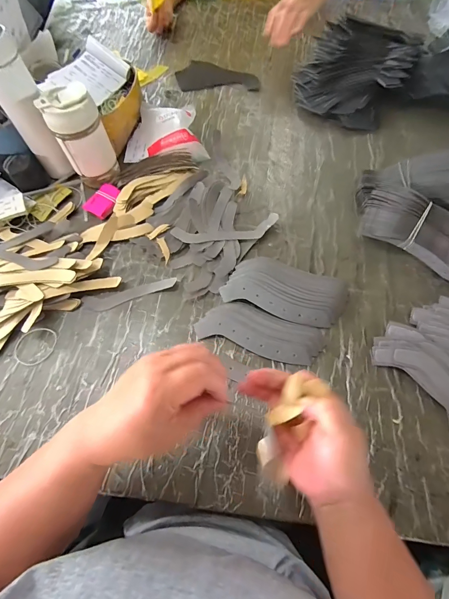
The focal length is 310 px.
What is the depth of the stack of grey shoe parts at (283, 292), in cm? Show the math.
Edges: (230, 275), (343, 309)
True span ≈ 17.9 cm
Apparent span = √((343 - 230)² + (309 - 275)²) = 118 px
Distance = focal length × true span / apparent span = 310 × 17.9 / 118 = 47.0 cm
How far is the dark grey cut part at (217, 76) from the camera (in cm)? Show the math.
Edges: (175, 77), (257, 77)
True span ≈ 19.7 cm
Apparent span = 257 - 175 = 82 px
Distance = focal length × true span / apparent span = 310 × 19.7 / 82 = 74.5 cm
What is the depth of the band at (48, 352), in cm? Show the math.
Edges: (14, 347), (55, 347)
True span ≈ 6.0 cm
Apparent span = 55 - 14 = 41 px
Distance = focal length × true span / apparent span = 310 × 6.0 / 41 = 45.4 cm
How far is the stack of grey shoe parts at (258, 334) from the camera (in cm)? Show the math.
Edges: (204, 316), (322, 349)
True span ≈ 17.8 cm
Apparent span = √((322 - 204)² + (349 - 316)²) = 123 px
Distance = focal length × true span / apparent span = 310 × 17.8 / 123 = 44.9 cm
